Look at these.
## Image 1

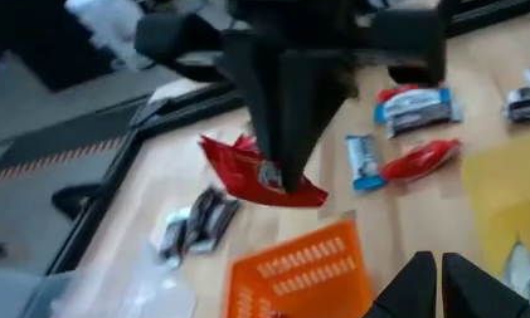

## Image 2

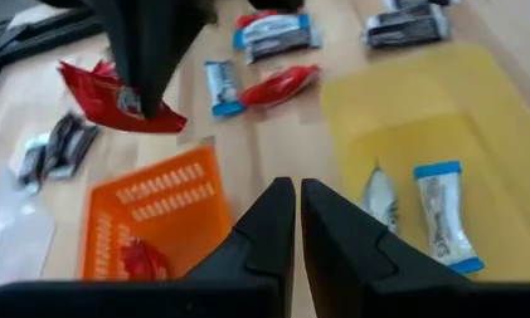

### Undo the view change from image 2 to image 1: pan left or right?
right

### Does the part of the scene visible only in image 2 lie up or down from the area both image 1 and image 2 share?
down

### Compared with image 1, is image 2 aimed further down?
yes

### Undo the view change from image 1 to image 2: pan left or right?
left

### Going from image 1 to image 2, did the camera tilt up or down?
down

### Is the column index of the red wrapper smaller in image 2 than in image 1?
yes

